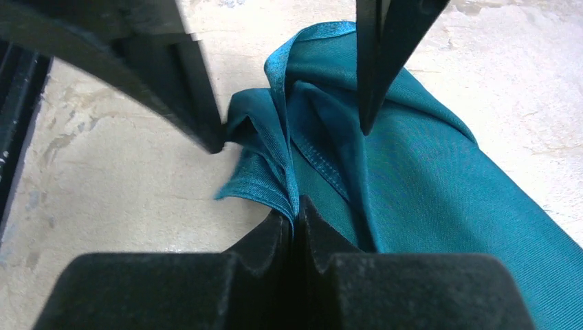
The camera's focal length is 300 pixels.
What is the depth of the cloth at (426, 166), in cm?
14.7
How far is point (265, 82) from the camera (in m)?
0.205
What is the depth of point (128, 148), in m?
0.180
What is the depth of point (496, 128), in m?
0.179
